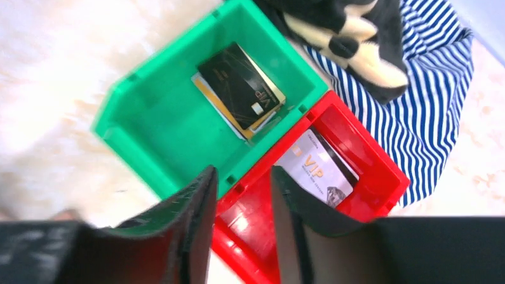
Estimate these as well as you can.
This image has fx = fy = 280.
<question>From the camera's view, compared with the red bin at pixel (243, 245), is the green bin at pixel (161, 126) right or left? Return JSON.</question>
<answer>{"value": "left"}</answer>
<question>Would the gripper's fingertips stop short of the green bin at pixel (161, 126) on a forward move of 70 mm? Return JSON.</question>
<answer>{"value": true}</answer>
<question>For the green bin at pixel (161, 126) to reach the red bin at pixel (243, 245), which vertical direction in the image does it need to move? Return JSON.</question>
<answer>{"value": "down"}</answer>
